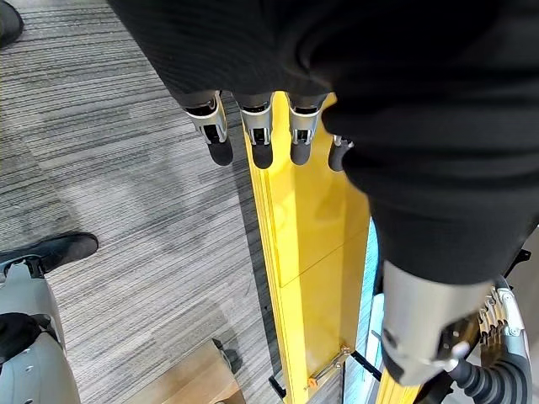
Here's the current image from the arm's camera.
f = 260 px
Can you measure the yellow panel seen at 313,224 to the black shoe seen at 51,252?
Approximately 639 millimeters
